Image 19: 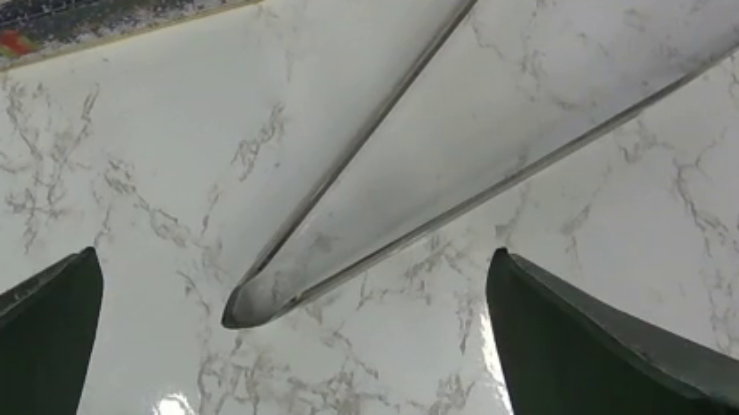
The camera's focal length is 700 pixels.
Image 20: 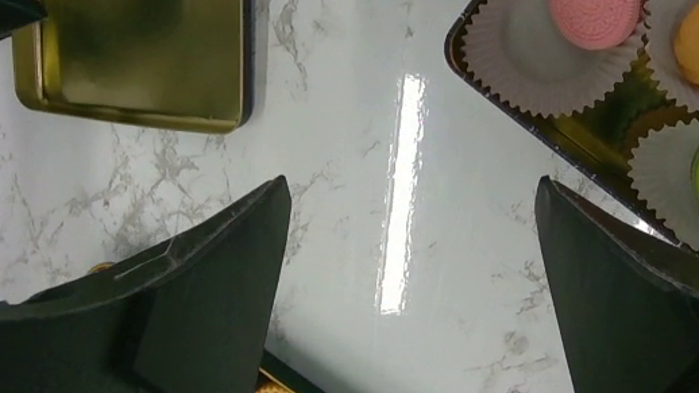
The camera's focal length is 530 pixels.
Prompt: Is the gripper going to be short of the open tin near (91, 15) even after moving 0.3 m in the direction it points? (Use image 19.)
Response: no

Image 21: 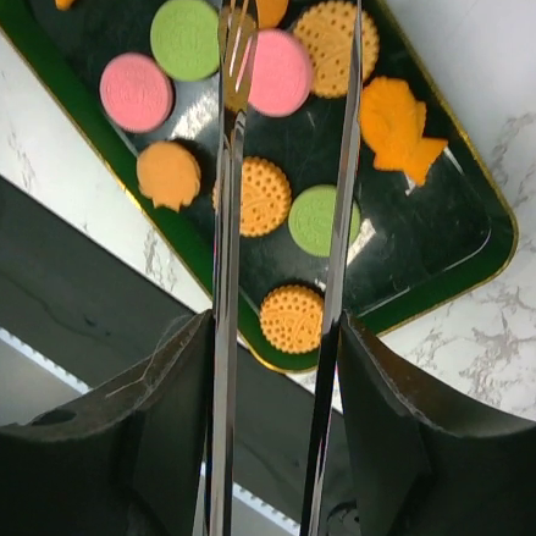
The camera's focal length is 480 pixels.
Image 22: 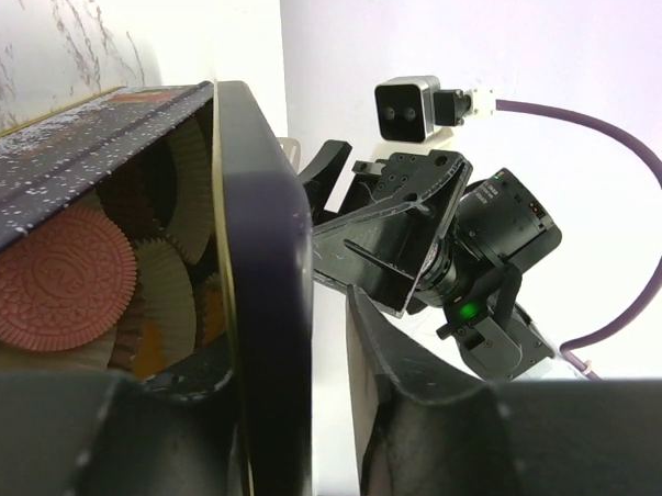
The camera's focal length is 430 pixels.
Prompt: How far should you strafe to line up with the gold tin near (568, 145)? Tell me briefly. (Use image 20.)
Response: For the gold tin near (568, 145): 0.065 m right.

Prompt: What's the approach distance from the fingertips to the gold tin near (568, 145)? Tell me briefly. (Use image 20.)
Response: Around 0.053 m forward.

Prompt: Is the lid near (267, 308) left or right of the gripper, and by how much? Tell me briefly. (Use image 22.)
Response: Just about 0.006 m left.

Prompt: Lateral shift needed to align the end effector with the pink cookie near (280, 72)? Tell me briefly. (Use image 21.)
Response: 0.003 m right, roughly.

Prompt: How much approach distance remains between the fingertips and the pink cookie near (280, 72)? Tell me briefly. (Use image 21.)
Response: About 0.162 m.

